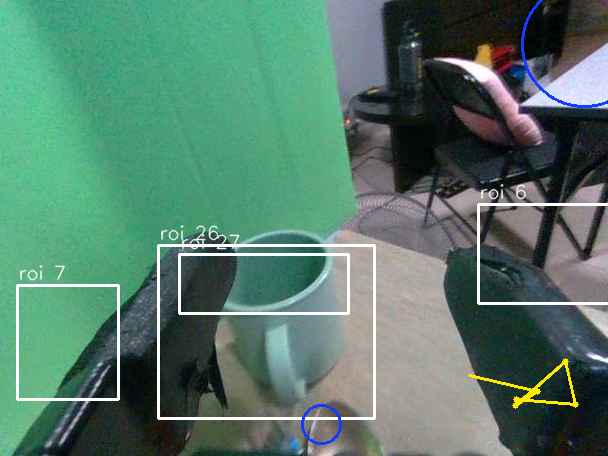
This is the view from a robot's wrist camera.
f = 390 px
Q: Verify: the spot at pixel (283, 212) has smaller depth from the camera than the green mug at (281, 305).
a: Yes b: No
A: b
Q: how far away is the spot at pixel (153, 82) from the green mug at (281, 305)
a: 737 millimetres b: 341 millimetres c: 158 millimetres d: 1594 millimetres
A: c
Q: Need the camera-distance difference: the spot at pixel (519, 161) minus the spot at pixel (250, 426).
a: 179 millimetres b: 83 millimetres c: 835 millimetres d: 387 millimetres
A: c
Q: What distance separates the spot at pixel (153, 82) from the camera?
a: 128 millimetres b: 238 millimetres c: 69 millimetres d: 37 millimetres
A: b
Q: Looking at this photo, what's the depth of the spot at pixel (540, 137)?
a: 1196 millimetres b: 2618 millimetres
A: a
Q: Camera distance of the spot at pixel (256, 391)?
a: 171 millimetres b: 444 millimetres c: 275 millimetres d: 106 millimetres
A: c
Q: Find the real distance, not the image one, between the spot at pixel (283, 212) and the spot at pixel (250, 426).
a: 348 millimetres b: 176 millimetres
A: b
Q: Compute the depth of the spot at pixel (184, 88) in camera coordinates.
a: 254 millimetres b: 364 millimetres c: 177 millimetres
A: a
